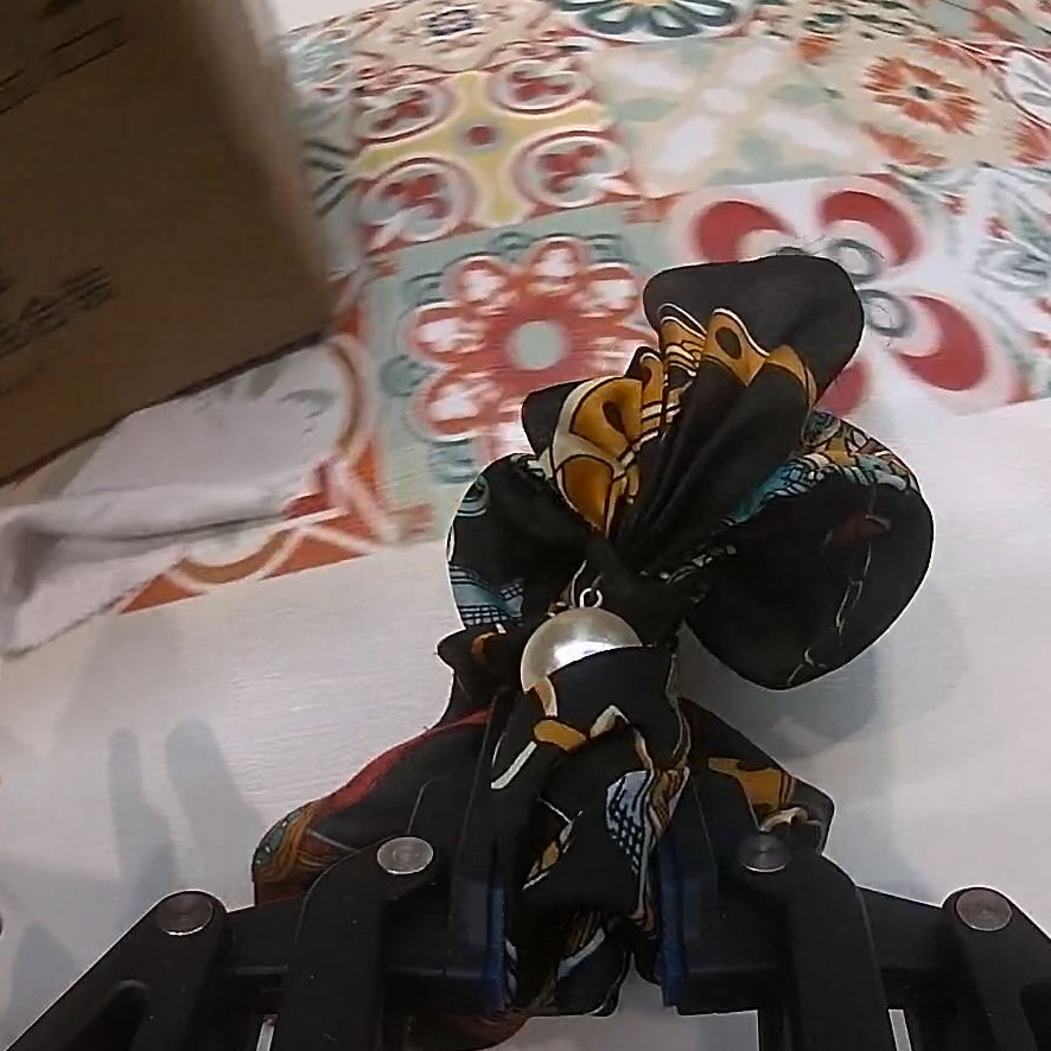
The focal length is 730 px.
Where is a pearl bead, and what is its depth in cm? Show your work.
Position in the image: (568, 656)
Edge pixels: (519, 667), (620, 620)
Span in pixels = sqrt((620 - 519)**2 + (667 - 620)**2) = 111 px
Real span ~ 1.5 cm
Distance = focal length * real span / span in pixels = 730 * 1.5 / 111 = 9.9 cm
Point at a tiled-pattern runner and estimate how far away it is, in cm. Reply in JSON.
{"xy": [806, 99], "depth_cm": 24.0}
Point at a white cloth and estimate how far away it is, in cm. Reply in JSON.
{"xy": [153, 514], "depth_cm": 17.2}
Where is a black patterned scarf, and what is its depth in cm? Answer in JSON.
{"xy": [687, 478], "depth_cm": 10.2}
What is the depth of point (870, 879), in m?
0.140
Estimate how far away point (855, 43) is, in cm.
26.0
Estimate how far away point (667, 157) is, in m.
0.226
